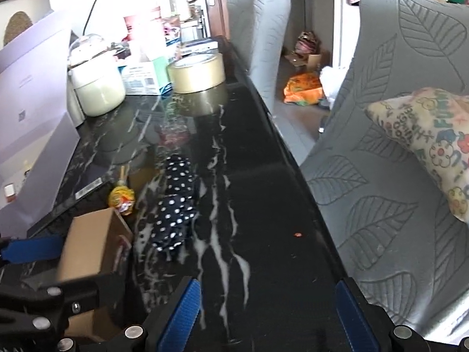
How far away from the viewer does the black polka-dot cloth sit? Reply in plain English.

Close to 7.3 inches.

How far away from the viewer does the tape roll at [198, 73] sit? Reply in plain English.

Close to 14.8 inches.

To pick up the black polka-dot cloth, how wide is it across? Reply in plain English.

It measures about 1.2 inches.

